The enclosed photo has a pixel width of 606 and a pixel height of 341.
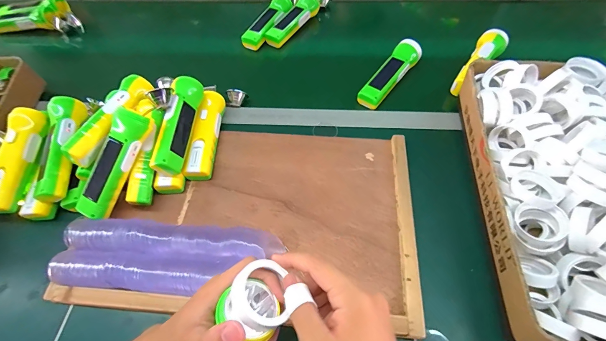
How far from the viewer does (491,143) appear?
1.426ft

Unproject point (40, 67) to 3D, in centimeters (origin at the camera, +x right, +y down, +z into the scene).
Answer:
(-73.9, -29.1, 84.5)

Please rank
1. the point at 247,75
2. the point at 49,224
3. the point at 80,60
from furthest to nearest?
1. the point at 80,60
2. the point at 247,75
3. the point at 49,224

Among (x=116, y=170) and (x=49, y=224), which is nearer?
(x=116, y=170)

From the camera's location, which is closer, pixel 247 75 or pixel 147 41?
pixel 247 75

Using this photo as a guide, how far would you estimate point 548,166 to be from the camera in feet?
1.28

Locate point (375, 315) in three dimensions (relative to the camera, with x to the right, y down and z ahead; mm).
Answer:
(52, 104, 216)

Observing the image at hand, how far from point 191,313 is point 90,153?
0.976 ft

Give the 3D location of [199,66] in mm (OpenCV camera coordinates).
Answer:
(-261, -261, 754)

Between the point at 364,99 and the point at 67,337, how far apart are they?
1.877 feet

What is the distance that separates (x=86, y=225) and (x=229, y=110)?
0.959ft

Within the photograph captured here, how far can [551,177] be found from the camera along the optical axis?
1.262 ft

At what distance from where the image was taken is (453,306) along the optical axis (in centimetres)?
39.3

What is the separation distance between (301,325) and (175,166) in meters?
0.31

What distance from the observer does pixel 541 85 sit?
0.42 metres

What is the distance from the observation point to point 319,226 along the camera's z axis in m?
0.45

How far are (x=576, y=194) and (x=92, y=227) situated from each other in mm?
622

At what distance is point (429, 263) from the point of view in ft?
1.40

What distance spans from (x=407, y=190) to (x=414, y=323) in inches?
7.12

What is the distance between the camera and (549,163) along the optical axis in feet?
1.28

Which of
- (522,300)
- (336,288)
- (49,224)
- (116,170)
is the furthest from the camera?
(49,224)

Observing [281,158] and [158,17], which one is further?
[158,17]

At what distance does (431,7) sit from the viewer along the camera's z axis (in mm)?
861
